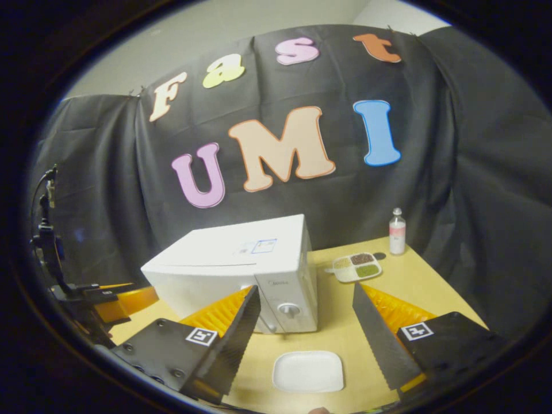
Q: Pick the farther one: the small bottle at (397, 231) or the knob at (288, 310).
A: The small bottle.
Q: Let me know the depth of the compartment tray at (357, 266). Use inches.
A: 21.4 inches.
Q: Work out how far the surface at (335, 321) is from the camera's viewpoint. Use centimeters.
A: 35.8 centimeters.
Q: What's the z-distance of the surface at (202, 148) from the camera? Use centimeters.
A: 70.6 centimeters.
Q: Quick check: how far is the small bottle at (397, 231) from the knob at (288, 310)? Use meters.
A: 0.458 meters.
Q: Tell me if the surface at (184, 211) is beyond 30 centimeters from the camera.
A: Yes.
